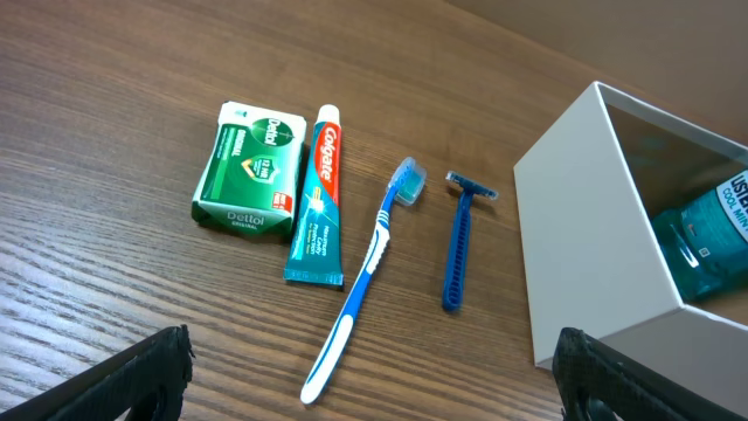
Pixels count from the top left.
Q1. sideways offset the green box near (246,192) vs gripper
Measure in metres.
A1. 0.074 left

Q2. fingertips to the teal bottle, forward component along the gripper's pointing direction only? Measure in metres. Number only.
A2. 0.199

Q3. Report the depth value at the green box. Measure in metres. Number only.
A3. 0.216

